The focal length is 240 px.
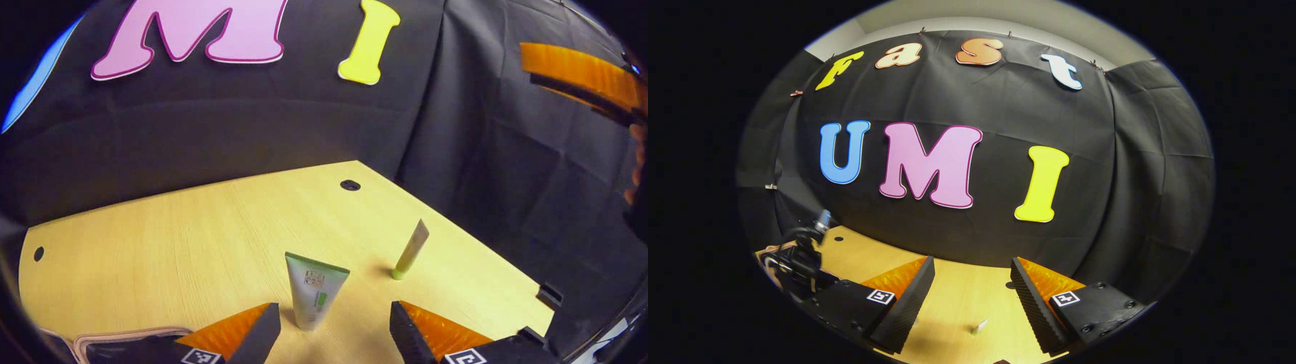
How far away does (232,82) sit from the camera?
38.4 centimetres

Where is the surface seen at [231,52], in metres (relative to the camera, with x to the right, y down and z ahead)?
(-0.170, -0.271, 0.334)

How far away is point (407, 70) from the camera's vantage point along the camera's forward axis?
57.4 cm

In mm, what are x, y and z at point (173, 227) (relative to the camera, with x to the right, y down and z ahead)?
(-296, 93, 375)

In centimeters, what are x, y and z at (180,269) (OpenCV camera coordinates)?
(-23.5, 15.2, 29.5)

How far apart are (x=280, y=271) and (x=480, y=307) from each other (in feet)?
1.15

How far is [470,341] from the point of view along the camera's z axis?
0.213 feet

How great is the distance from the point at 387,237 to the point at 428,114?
542mm

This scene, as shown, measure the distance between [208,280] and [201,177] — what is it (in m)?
0.29

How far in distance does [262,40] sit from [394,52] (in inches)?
14.10

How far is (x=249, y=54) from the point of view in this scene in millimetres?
355

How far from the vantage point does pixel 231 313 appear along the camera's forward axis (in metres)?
0.24

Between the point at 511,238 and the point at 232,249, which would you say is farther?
the point at 511,238

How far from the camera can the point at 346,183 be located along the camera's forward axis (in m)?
0.62

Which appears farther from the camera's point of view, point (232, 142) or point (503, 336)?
point (232, 142)

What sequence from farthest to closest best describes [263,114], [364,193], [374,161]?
[374,161]
[364,193]
[263,114]

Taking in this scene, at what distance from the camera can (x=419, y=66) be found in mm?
585

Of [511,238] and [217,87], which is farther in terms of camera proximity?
[511,238]

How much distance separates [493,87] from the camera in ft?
1.83

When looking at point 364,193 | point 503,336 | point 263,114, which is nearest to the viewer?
point 503,336

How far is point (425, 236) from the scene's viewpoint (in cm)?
28.3

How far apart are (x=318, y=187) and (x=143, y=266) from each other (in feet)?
1.45

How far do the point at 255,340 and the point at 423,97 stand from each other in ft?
2.67
